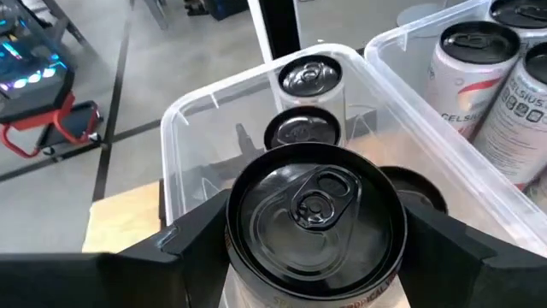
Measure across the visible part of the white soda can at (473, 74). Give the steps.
Real size ≈ 5.8 cm
Opposite edges: (434, 51), (497, 89)
Size in pixels = √((497 − 434)² + (89 − 51)²) = 74 px
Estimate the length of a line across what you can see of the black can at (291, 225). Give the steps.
Real size ≈ 5.6 cm
Opposite edges: (227, 225), (406, 225)
Size in pixels = 406 − 227 = 179 px
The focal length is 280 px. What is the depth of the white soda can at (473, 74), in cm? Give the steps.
Distance from the camera = focal length × real size ÷ size in pixels = 280 × 5.8 ÷ 74 = 21.9 cm
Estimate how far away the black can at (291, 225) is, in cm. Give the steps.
Distance from the camera = focal length × real size ÷ size in pixels = 280 × 5.6 ÷ 179 = 8.8 cm
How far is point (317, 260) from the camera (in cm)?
8.3
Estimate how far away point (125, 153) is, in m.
1.837
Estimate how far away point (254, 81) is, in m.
0.299
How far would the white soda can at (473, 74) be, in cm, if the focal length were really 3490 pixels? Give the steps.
Distance from the camera = focal length × real size ÷ size in pixels = 3490 × 5.8 ÷ 74 = 273.5 cm
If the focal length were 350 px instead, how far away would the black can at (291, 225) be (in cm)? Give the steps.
Distance from the camera = focal length × real size ÷ size in pixels = 350 × 5.6 ÷ 179 = 10.9 cm
